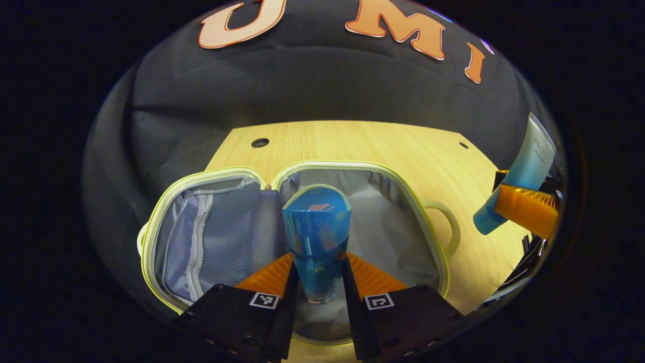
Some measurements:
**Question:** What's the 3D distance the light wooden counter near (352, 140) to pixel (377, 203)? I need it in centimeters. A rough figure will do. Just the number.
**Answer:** 29

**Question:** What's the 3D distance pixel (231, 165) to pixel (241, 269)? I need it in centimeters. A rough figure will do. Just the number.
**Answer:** 34

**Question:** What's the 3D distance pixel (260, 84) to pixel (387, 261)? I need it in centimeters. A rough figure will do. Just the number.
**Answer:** 59

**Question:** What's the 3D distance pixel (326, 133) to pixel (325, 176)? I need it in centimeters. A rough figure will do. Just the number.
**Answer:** 28

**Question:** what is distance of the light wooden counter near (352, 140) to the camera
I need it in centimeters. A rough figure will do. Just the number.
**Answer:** 49

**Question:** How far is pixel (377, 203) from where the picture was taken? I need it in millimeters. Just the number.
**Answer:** 281

